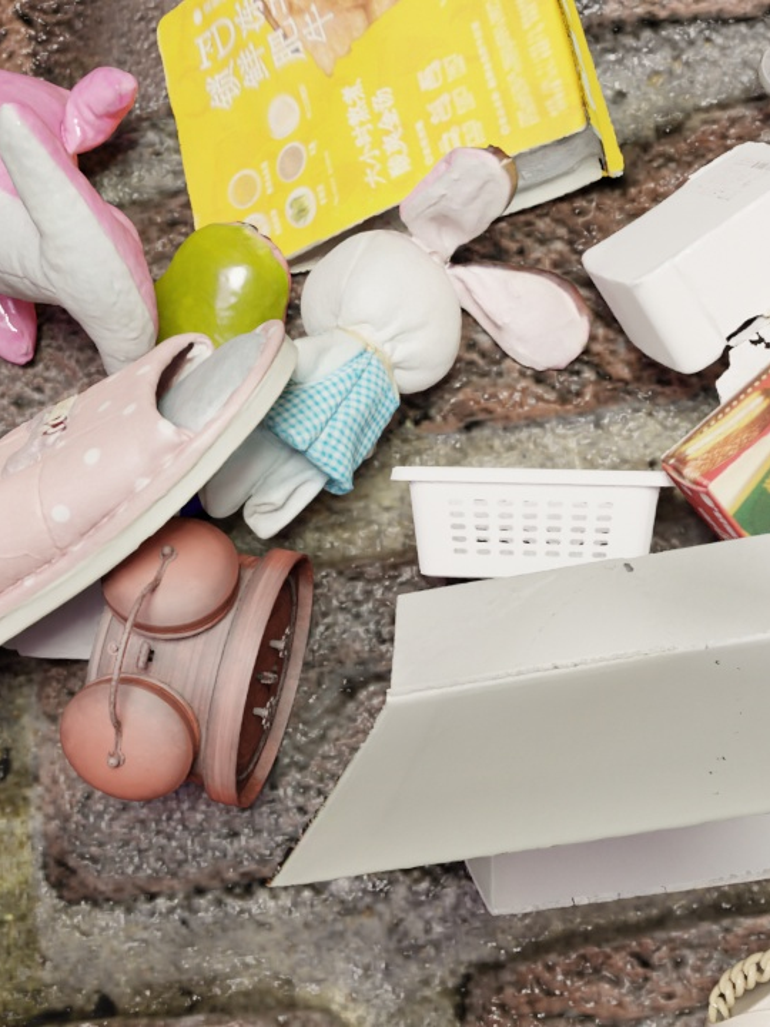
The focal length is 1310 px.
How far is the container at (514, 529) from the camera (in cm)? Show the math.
Opposite edges: (390, 479), (668, 479)
Real size ~ 13.1 cm
Size in pixels = 668 - 390 = 278 px
Distance from the camera = focal length * real size / size in pixels = 1310 * 13.1 / 278 = 61.7 cm
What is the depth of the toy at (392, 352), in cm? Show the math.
Opposite edges: (203, 505), (576, 289)
Real size ~ 20.6 cm
Size in pixels = sqrt((576 - 203)**2 + (505 - 289)**2) = 431 px
Distance from the camera = focal length * real size / size in pixels = 1310 * 20.6 / 431 = 62.6 cm
